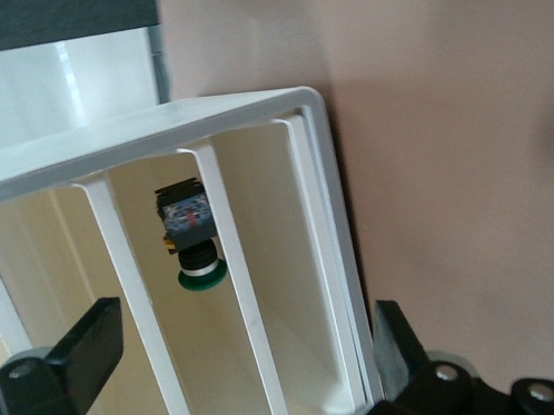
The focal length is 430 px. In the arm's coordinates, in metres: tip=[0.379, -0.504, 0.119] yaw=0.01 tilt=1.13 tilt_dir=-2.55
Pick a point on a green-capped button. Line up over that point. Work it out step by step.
Green-capped button: pixel (193, 241)
Where the gripper would land: (471, 211)
Error right in the image ≈ -0.132 m
Error up in the image ≈ -0.080 m
Image right, in the arm's axes = (cos(yaw), sin(yaw)) = (cos(0.01), sin(0.01)) = (1.000, 0.010)
Image up, in the arm's axes = (-sin(yaw), cos(yaw)) = (-0.010, 1.000)
Move = error right × image right + error up × image up = -0.132 × (1.000, 0.010) + (-0.080) × (-0.010, 1.000) = (-0.131, -0.081) m
Goal = tip + move = (0.379, -0.504) + (-0.131, -0.081) = (0.248, -0.585) m
Length of the move = √((-0.131)² + (-0.081)²) = 0.154 m
Already lined up (within 0.02 m)? 0.154 ≥ 0.02, so no
